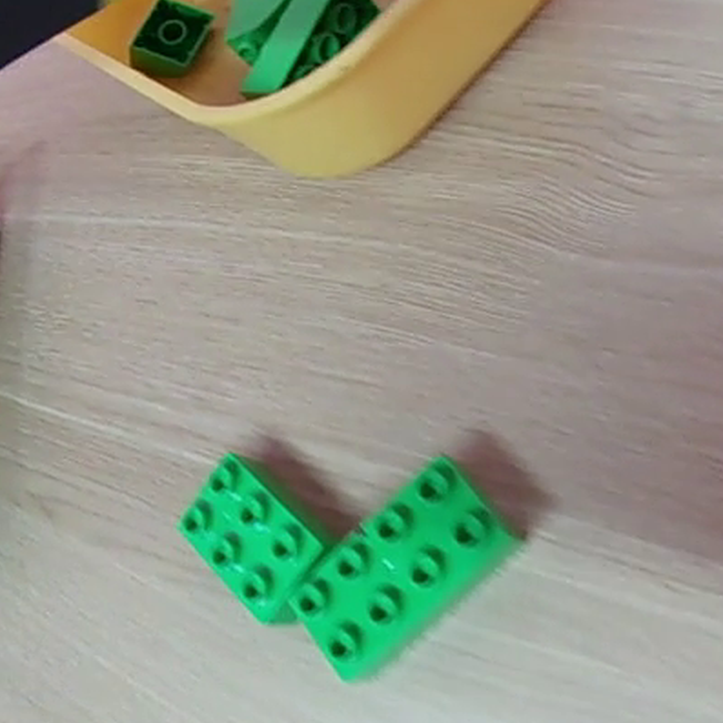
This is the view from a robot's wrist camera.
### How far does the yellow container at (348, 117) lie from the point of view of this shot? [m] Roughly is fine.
0.22

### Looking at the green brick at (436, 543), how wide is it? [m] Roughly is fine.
0.03

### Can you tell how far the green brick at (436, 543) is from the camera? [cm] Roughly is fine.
21

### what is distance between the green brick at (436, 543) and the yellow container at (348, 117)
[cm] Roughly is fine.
13

